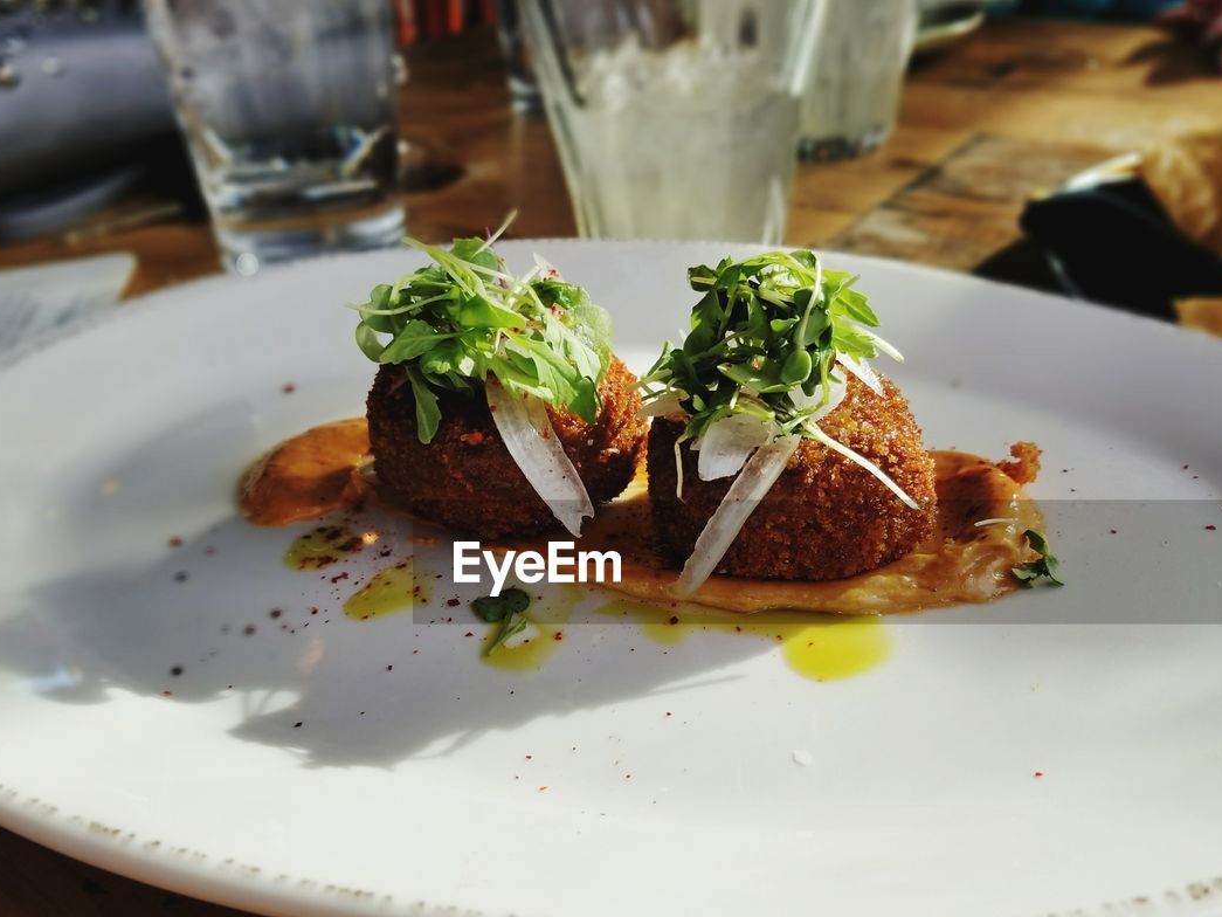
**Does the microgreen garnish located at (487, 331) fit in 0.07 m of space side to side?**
yes

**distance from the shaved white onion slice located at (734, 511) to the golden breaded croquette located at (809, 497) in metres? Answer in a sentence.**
The vector from the shaved white onion slice located at (734, 511) to the golden breaded croquette located at (809, 497) has a length of 0.014 m.

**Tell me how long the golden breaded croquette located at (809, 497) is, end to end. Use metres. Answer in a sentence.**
Along its longest axis, the golden breaded croquette located at (809, 497) measures 0.053 m.

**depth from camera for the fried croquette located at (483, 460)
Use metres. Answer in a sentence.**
The fried croquette located at (483, 460) sits 0.390 m from the camera.

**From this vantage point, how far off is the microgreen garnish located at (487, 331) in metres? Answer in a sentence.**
In camera coordinates, the microgreen garnish located at (487, 331) has a depth of 0.381 m.

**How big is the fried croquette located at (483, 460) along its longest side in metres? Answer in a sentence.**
Physically, the fried croquette located at (483, 460) is about 0.053 m in length.

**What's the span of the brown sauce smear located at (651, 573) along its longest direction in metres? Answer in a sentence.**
The longest visible dimension of the brown sauce smear located at (651, 573) is 0.156 m.

